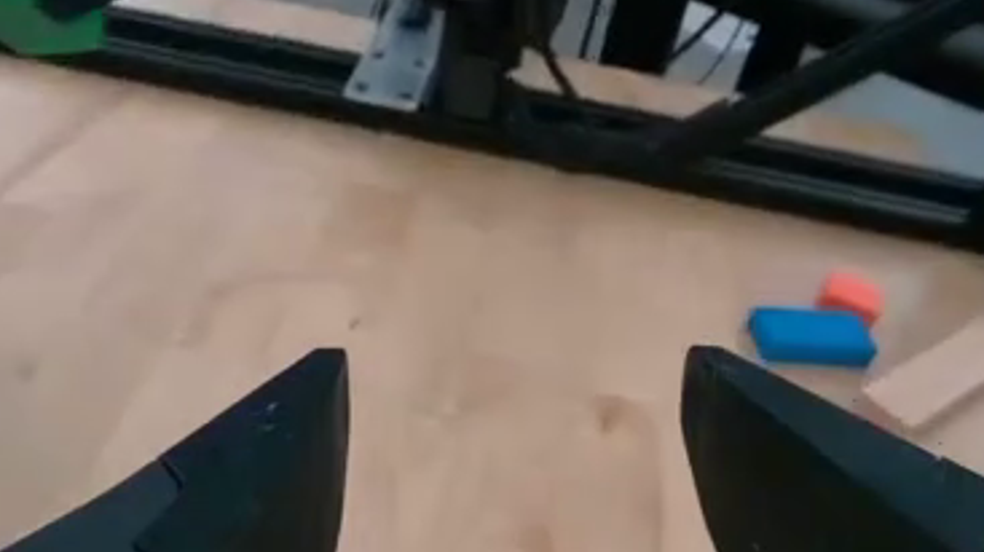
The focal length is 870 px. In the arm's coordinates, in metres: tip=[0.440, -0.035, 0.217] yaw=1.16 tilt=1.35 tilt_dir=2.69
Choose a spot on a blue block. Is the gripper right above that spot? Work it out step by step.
Blue block: at (803, 336)
Going straight down, the gripper lands: below the picture
Gap right in the picture: about 0.216 m
Gap up in the picture: about 0.276 m
Picture right, in the arm's axes = (cos(yaw), sin(yaw)) = (cos(1.16), sin(1.16)) = (0.399, 0.917)
Picture up, in the arm's axes = (-sin(yaw), cos(yaw)) = (-0.917, 0.399)
Move = gap right * picture right + gap up * picture up = 0.216 * (0.399, 0.917) + 0.276 * (-0.917, 0.399) = (-0.167, 0.308) m
Goal = tip + move = (0.440, -0.035) + (-0.167, 0.308) = (0.273, 0.273) m
Distance to move = sqrt((-0.167)^2 + 0.308^2) = 0.350 m
Lined up (within 0.02 m)? 0.350 >= 0.02, so no
